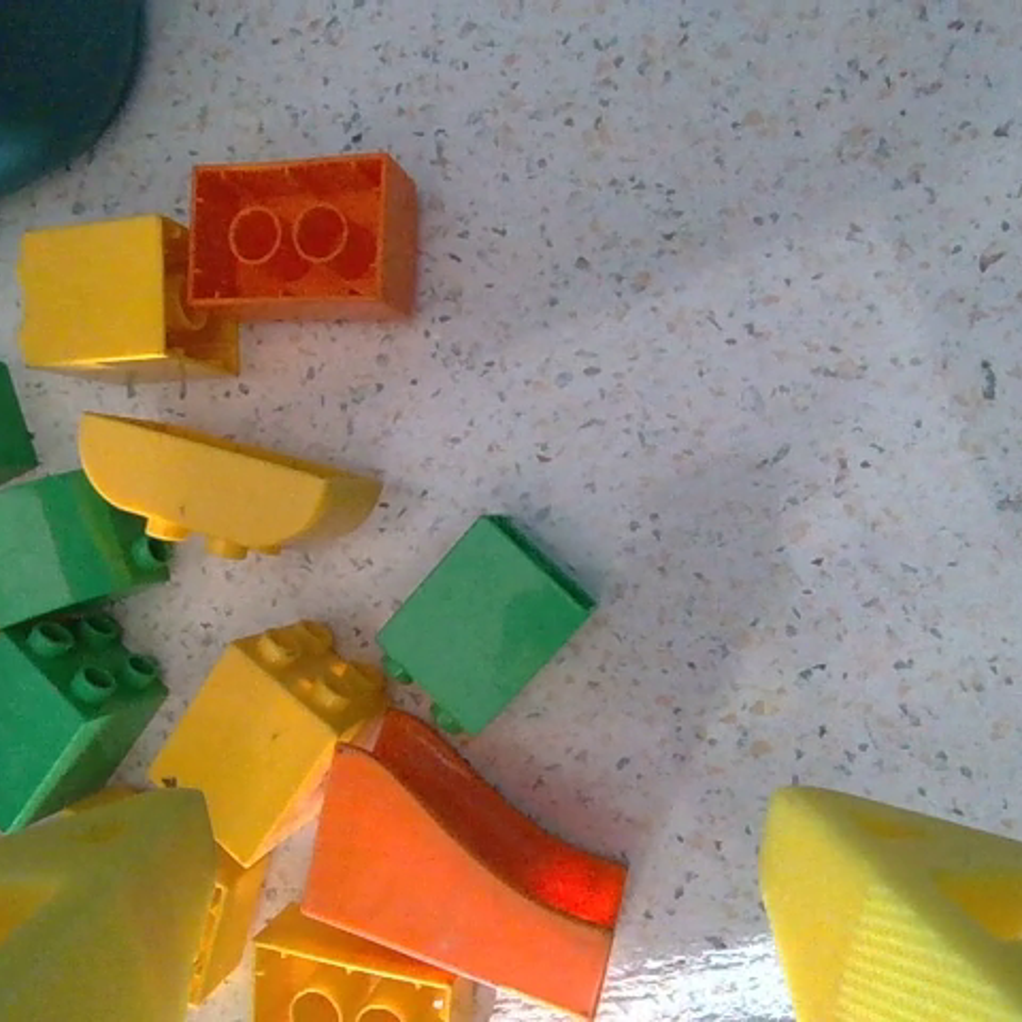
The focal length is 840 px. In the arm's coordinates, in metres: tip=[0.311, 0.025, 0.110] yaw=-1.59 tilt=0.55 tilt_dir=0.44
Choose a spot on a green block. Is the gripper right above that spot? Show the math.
Green block: at (499, 607)
Going straight down, the gripper lands at: (597, 682)
Gap right in the image: about -0.019 m
Gap up in the image: about 0.018 m
Image right, in the arm's axes = (cos(yaw), sin(yaw)) = (cos(-1.59), sin(-1.59)) = (-0.019, -1.000)
Image up, in the arm's axes = (-sin(yaw), cos(yaw)) = (1.000, -0.019)
Move = gap right * image right + gap up * image up = -0.019 * (-0.019, -1.000) + 0.018 * (1.000, -0.019) = (0.018, 0.019) m
Target = tip + move = (0.311, 0.025) + (0.018, 0.019) = (0.329, 0.044) m
Length of the move = sqrt(0.018^2 + 0.019^2) = 0.026 m
Lined up (within 0.02 m)? 0.026 >= 0.02, so no
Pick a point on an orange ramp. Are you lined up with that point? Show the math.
Orange ramp: at (448, 878)
Going straight down, the gripper lands at: (597, 682)
Gap right in the image: about -0.026 m
Gap up in the image: about -0.036 m
Image right, in the arm's axes = (cos(yaw), sin(yaw)) = (cos(-1.59), sin(-1.59)) = (-0.019, -1.000)
Image up, in the arm's axes = (-sin(yaw), cos(yaw)) = (1.000, -0.019)
Move = gap right * image right + gap up * image up = -0.026 * (-0.019, -1.000) + (-0.036) * (1.000, -0.019) = (-0.036, 0.027) m
Target = tip + move = (0.311, 0.025) + (-0.036, 0.027) = (0.275, 0.052) m
Length of the move = sqrt((-0.036)^2 + 0.027^2) = 0.045 m
Lined up (within 0.02 m)? 0.045 >= 0.02, so no
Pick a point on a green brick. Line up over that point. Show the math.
Green brick: at (58, 701)
Going straight down, the gripper lands at: (597, 682)
Gap right in the image: about -0.120 m
Gap up in the image: about -0.004 m
Image right, in the arm's axes = (cos(yaw), sin(yaw)) = (cos(-1.59), sin(-1.59)) = (-0.019, -1.000)
Image up, in the arm's axes = (-sin(yaw), cos(yaw)) = (1.000, -0.019)
Move = gap right * image right + gap up * image up = -0.120 * (-0.019, -1.000) + (-0.004) * (1.000, -0.019) = (-0.002, 0.120) m
Target = tip + move = (0.311, 0.025) + (-0.002, 0.120) = (0.309, 0.145) m
Length of the move = sqrt((-0.002)^2 + 0.120^2) = 0.120 m
Lined up before the move (within 0.02 m)? 0.120 >= 0.02, so no
